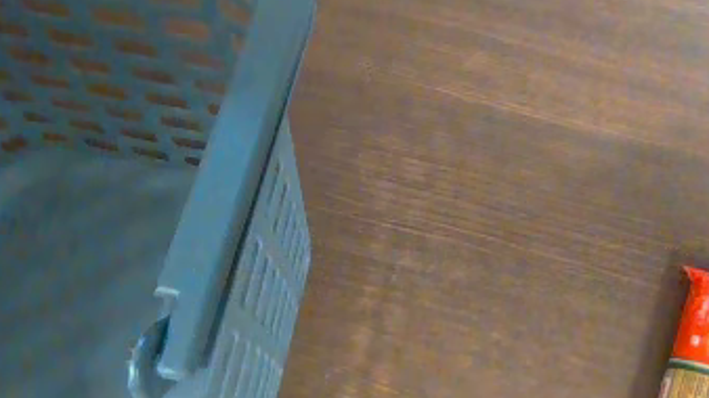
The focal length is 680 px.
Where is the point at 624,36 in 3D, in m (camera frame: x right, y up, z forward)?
(0.203, 0.122, 0.501)

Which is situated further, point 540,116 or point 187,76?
point 540,116

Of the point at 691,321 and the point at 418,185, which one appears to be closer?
the point at 691,321

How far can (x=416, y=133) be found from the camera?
0.493m

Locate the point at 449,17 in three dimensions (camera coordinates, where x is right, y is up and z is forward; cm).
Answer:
(7.4, 14.0, 52.5)

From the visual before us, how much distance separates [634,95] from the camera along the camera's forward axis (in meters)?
0.483

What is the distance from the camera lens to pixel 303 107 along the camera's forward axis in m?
0.511

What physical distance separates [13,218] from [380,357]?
261 mm

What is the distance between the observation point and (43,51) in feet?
1.187

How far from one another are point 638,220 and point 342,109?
22.3 centimetres

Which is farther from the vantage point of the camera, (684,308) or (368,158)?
(368,158)

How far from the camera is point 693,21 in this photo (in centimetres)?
49.8

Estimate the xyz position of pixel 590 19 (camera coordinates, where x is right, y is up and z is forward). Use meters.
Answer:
(0.180, 0.136, 0.509)

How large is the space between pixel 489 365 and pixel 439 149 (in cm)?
15.5

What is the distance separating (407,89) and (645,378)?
0.845 feet

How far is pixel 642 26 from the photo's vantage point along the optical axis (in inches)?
19.77

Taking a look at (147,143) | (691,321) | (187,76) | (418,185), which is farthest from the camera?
(418,185)

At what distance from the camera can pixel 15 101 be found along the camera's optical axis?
16.83 inches

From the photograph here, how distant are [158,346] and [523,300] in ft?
1.036

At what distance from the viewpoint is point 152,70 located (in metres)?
0.349

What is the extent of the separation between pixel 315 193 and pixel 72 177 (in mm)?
165

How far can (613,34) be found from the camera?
0.503 metres

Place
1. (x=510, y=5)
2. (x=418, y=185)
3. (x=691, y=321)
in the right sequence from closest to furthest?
(x=691, y=321), (x=418, y=185), (x=510, y=5)
